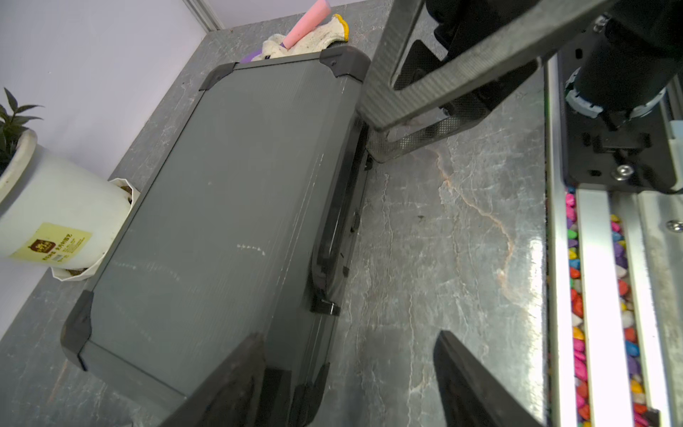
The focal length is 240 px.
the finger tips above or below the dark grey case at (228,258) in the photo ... below
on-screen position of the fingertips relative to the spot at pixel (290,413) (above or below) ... above
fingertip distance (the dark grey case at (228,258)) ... 5 inches
